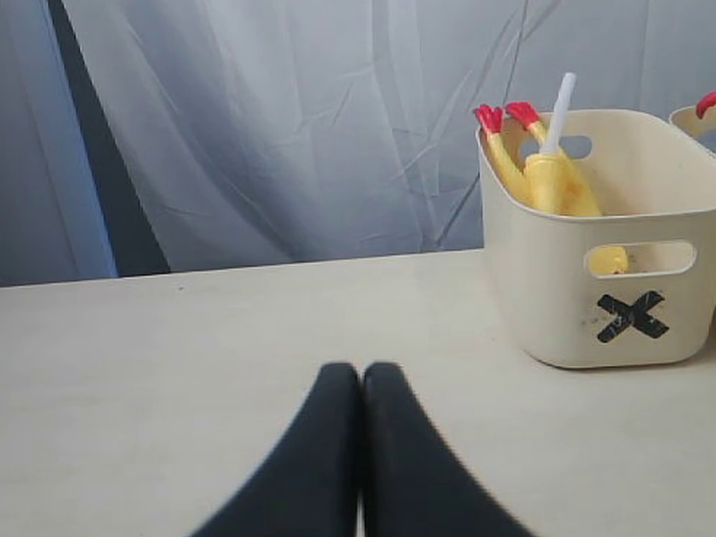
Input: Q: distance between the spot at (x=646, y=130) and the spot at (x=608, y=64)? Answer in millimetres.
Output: 169 millimetres
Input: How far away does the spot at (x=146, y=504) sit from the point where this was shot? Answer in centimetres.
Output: 50.4 centimetres
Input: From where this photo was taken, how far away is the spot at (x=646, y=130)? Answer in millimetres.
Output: 696 millimetres
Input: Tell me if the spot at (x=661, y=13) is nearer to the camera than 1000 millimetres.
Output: Yes
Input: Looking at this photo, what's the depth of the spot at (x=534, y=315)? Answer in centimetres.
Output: 58.1 centimetres
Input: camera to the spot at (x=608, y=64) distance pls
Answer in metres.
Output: 0.829 metres
